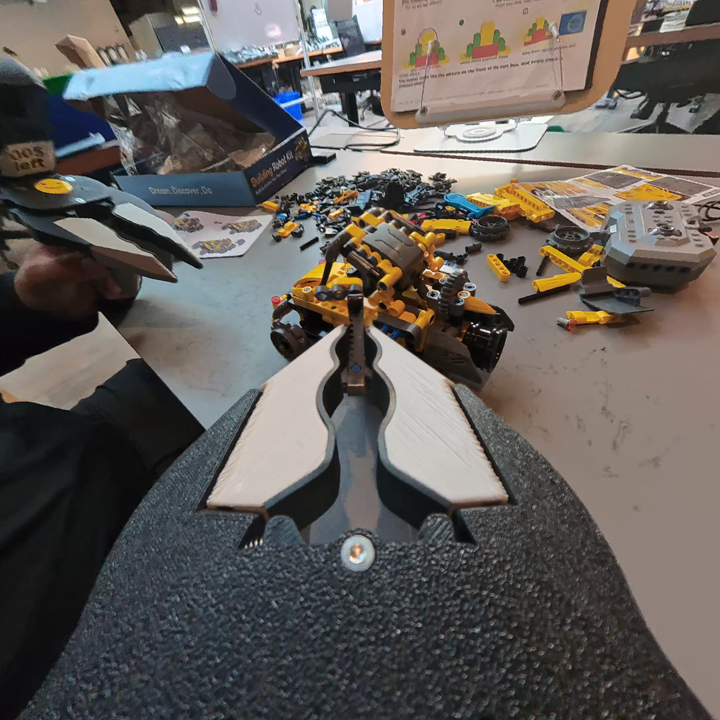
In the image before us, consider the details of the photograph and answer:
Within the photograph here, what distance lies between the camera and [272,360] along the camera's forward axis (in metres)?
0.259

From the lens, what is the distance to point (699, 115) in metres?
2.290

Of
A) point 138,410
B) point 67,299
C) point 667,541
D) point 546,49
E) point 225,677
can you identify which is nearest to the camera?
point 225,677

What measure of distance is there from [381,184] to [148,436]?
0.469 meters

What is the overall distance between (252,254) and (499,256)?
301 mm

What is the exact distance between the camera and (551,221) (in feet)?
1.118

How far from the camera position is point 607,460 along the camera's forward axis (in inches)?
6.52

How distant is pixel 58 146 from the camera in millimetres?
719

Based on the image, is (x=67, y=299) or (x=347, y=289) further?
(x=67, y=299)

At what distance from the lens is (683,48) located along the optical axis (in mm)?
1080

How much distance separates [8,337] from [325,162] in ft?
1.916

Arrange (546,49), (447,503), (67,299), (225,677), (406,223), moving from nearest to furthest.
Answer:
(225,677) → (447,503) → (406,223) → (67,299) → (546,49)

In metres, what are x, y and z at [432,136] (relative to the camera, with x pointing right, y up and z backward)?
(0.157, 0.479, -0.644)

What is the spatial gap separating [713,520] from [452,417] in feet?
0.528

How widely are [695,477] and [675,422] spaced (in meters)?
0.033

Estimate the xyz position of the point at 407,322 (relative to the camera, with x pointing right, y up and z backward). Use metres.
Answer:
(0.029, 0.023, -0.183)

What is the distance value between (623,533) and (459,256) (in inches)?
10.13

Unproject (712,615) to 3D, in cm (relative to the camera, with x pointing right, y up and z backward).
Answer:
(14.1, -10.2, -12.1)

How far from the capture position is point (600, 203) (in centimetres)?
35.6

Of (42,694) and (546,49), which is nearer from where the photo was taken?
(42,694)

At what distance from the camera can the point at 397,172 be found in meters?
0.512

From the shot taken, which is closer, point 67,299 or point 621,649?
point 621,649

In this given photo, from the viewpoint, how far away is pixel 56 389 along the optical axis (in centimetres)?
136.7
